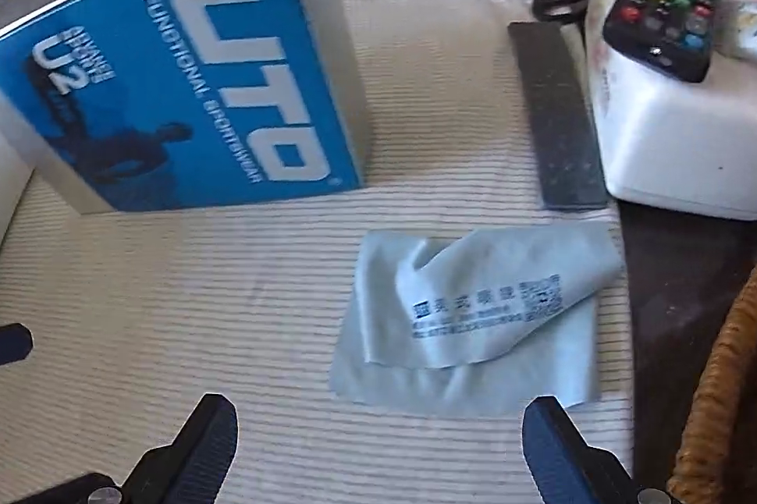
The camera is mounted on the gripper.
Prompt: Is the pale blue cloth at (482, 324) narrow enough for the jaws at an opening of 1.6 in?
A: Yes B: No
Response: B

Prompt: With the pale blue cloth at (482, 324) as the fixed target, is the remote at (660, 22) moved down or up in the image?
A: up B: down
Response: B

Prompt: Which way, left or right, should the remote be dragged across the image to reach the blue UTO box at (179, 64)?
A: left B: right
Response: A

